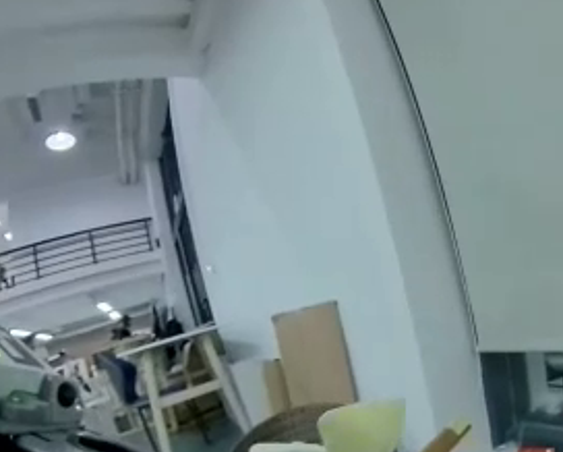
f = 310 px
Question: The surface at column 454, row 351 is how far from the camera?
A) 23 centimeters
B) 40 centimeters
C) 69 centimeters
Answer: C

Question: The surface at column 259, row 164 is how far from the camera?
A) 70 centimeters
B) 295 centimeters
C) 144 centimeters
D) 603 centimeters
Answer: C

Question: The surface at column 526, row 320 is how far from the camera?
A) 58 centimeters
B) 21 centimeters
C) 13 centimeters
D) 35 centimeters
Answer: A

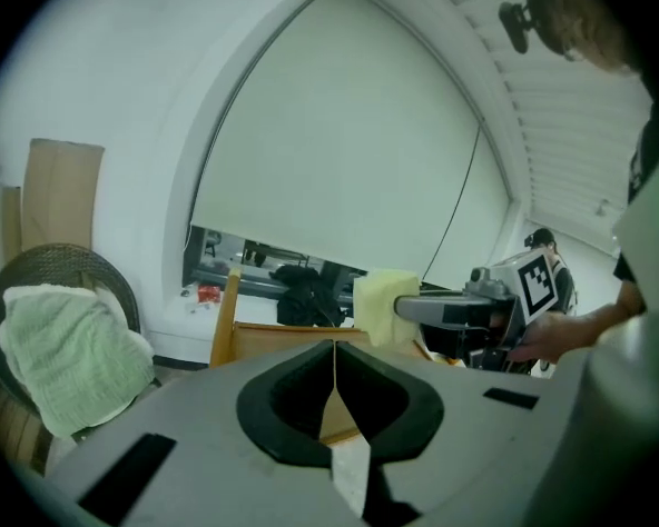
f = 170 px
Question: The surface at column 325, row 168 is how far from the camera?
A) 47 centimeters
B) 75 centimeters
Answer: B

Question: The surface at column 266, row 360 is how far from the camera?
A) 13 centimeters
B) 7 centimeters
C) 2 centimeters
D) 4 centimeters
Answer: B

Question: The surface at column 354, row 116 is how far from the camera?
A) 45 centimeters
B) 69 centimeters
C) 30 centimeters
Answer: B

